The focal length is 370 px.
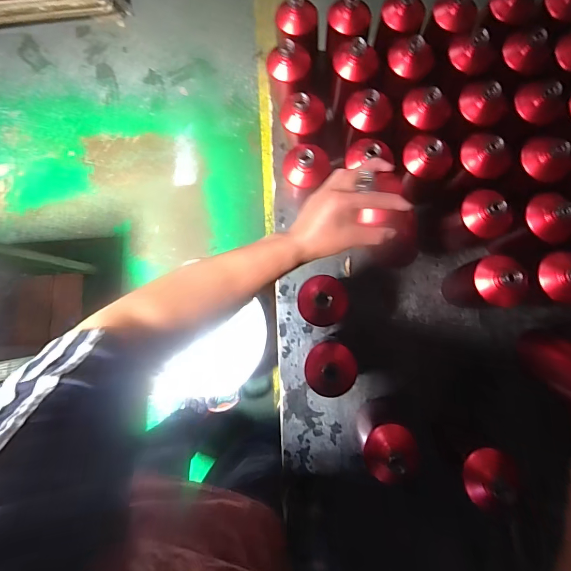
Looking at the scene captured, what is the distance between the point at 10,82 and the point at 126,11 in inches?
21.43

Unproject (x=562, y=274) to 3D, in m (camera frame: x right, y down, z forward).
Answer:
(0.414, -0.020, 0.538)

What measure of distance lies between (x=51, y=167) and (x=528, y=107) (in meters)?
1.56

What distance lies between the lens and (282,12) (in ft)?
2.00

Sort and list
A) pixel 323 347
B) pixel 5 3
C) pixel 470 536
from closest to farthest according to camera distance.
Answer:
pixel 323 347 → pixel 470 536 → pixel 5 3

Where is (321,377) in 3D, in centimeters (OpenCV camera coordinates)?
(5.3, 12.5, 55.0)

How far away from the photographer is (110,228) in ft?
4.58

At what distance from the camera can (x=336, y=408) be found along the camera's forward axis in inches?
28.93

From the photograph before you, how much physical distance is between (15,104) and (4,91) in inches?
2.96

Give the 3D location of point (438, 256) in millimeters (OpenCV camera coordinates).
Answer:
(307, -63, 725)

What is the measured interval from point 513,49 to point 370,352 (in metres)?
0.61

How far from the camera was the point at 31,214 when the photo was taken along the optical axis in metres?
1.40

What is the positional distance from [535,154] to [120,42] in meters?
1.59

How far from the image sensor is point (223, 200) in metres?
1.32

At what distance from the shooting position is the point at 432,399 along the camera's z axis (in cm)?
72.1

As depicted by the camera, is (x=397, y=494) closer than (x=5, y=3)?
Yes

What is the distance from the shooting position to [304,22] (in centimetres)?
61.8

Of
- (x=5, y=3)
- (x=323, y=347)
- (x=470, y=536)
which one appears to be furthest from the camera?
(x=5, y=3)

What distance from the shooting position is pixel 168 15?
140.0cm

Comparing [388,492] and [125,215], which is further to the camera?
[125,215]

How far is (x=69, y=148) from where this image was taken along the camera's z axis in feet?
4.59

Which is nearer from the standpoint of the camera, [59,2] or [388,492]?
[388,492]

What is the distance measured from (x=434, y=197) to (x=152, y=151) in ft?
3.72
